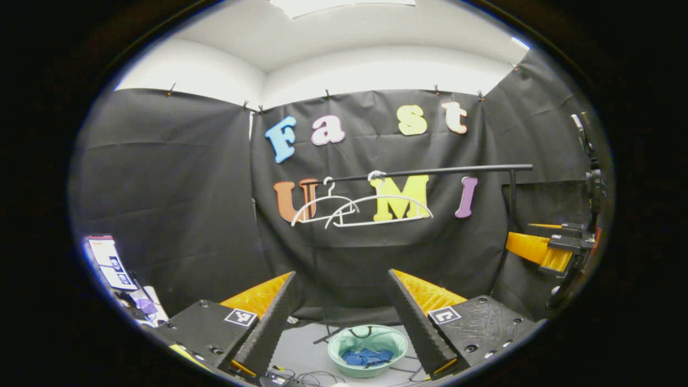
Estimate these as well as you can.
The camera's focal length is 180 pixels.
Operator: Guess how far the spot at <307, 308> is from the lens.
Robot: 41.3 inches, roughly.
Operator: How long would a straight line from the spot at <441, 252> to the spot at <399, 236> be?
Robot: That's roughly 12.7 inches.
Operator: How far do you reckon the spot at <345, 256> is from the spot at <471, 156>?
Robot: Best guess: 39.5 inches.
